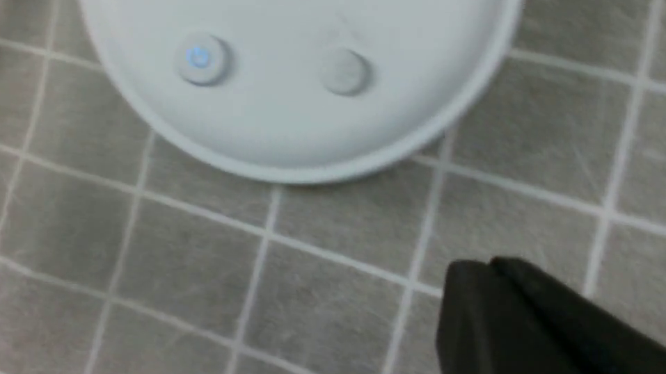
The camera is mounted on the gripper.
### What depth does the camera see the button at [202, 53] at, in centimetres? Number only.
18.4

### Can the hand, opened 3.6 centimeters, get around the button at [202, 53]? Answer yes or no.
Yes

